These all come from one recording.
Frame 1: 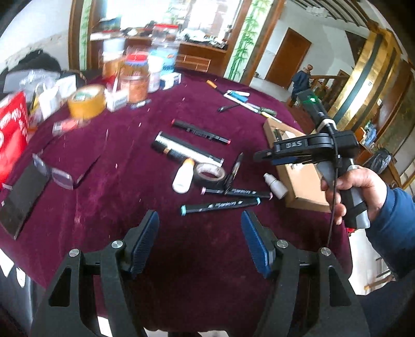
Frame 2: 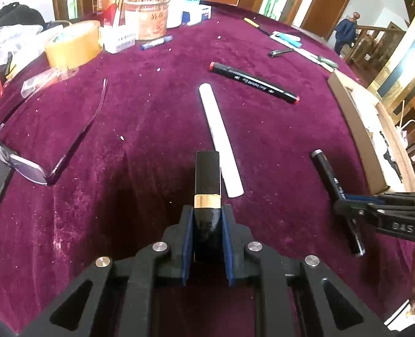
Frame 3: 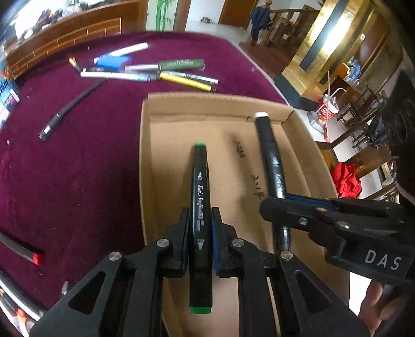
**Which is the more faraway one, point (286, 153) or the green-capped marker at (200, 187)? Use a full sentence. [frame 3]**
Comparing the green-capped marker at (200, 187) and point (286, 153), the more distant object is point (286, 153).

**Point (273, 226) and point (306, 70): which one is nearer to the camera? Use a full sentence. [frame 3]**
Out of point (273, 226) and point (306, 70), closest to the camera is point (273, 226).

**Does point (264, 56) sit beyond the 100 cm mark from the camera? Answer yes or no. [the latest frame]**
yes

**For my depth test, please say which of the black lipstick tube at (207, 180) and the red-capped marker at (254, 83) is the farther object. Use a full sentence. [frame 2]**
Between the black lipstick tube at (207, 180) and the red-capped marker at (254, 83), the object deeper in the scene is the red-capped marker.

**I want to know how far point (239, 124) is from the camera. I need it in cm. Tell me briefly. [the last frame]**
Looking through the camera, point (239, 124) is about 20.1 cm away.

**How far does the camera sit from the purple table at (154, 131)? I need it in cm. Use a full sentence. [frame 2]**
The estimated depth of the purple table at (154, 131) from the camera is 18.6 cm.

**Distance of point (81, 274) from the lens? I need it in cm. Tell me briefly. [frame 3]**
The range from the camera to point (81, 274) is 9.4 cm.

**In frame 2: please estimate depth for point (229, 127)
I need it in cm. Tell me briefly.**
The camera sees point (229, 127) at a depth of 20.9 cm.

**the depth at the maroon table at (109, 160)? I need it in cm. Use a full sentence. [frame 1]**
By my estimate, the maroon table at (109, 160) is 26.5 cm from the camera.

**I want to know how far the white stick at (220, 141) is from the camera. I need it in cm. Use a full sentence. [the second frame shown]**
The white stick at (220, 141) lies at roughly 18.5 cm from the camera.

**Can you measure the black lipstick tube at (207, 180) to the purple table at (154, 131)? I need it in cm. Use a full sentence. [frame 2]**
The distance of the black lipstick tube at (207, 180) from the purple table at (154, 131) is about 9.6 cm.

